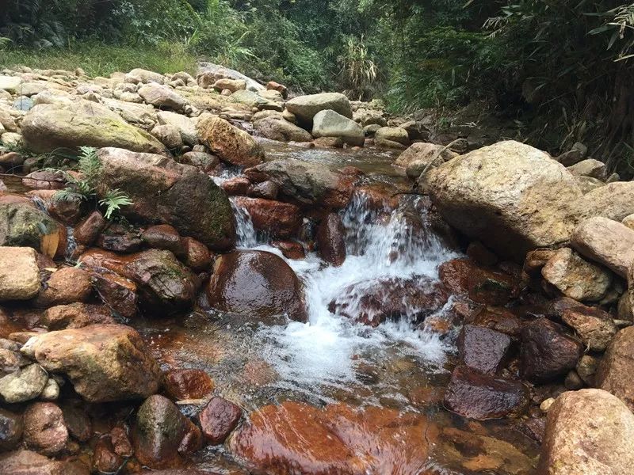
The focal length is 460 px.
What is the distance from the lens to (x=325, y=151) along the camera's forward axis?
8.39 metres

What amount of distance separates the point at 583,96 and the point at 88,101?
6.57 metres

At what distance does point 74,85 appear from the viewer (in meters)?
8.00

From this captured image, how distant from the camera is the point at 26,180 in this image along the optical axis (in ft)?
15.1

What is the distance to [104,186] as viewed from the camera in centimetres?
421

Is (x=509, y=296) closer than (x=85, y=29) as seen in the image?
Yes

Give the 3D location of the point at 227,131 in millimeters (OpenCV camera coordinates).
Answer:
(-1191, -1414, 6195)

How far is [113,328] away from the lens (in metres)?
2.90

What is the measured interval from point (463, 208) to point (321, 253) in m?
1.66

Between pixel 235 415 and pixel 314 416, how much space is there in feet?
1.71

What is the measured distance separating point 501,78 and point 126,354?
26.0 feet

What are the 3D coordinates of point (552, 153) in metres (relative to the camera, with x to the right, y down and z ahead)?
(3.56, -1.28, 7.00)

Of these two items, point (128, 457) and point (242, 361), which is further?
point (242, 361)

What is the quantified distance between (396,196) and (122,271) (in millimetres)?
3410

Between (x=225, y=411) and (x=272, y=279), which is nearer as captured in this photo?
(x=225, y=411)

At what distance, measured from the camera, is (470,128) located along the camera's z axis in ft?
29.8

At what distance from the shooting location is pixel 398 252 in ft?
17.5

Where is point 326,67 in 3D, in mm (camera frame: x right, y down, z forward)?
(415, -7121, 19422)

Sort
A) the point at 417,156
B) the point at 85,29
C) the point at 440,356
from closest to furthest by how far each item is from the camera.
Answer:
1. the point at 440,356
2. the point at 417,156
3. the point at 85,29

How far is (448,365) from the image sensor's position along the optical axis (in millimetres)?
3838

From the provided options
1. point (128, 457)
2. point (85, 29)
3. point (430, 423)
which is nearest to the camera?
point (128, 457)

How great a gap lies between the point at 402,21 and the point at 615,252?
26.0 ft

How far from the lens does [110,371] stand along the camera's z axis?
253cm
